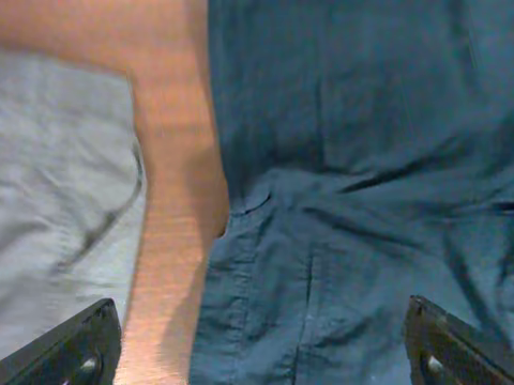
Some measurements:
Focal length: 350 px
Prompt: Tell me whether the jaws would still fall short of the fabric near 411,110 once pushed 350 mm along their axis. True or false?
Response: False

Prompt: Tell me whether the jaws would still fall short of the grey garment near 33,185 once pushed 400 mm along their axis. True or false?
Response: False

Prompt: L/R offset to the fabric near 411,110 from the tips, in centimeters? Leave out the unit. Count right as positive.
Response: 14.3

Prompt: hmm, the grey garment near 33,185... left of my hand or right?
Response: left

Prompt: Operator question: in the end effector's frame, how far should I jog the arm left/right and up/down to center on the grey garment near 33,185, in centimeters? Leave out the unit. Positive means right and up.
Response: -19.4, -5.0

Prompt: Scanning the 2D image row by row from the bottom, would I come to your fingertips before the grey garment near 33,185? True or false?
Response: True

